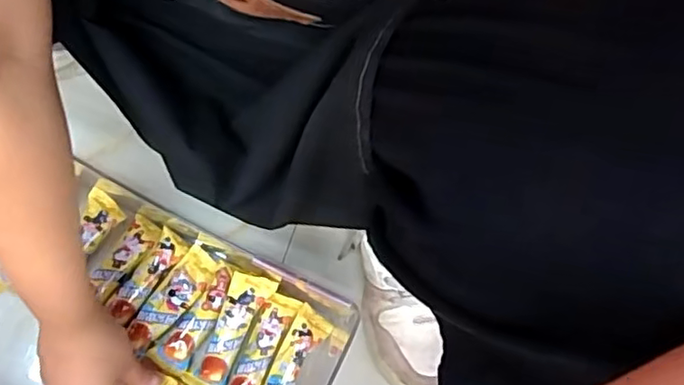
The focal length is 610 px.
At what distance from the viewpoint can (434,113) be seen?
0.970 ft

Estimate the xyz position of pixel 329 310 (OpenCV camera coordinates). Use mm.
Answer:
(-11, 104, 531)

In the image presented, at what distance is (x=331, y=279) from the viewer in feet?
1.843

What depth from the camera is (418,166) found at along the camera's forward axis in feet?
0.967

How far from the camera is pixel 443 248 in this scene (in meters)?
0.280

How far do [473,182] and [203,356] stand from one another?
32.2cm

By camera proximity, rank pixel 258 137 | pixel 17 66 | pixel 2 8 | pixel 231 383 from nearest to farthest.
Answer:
pixel 2 8, pixel 17 66, pixel 258 137, pixel 231 383

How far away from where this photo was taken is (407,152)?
29.9cm

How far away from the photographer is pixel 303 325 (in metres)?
0.518

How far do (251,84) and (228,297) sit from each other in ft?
0.623

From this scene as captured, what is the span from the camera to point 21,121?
11.95 inches

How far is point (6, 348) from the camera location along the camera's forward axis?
52.4 centimetres

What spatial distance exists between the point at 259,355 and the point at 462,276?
277mm

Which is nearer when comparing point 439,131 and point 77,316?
point 439,131

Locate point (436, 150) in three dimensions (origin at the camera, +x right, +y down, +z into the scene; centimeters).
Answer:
(4.4, -2.0, 29.2)

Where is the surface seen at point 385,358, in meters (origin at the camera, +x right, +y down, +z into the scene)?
(0.037, 0.143, 0.525)

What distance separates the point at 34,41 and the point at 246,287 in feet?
0.888

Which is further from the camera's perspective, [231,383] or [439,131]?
[231,383]

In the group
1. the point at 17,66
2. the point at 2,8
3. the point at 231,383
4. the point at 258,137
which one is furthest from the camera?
the point at 231,383

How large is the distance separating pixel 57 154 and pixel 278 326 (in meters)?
0.249

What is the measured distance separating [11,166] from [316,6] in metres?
0.183

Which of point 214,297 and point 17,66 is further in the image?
point 214,297

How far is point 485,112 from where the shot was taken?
11.30 inches
